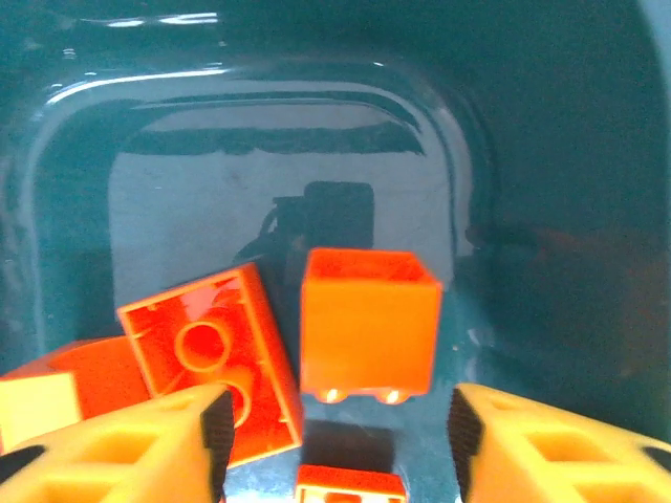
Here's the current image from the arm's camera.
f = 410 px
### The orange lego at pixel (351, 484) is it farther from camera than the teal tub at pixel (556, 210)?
Yes.

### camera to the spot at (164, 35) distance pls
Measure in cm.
10.3

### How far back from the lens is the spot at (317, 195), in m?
0.124

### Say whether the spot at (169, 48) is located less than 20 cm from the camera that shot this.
Yes.

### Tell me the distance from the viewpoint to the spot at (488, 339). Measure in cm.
11.9

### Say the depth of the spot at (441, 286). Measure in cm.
12.6

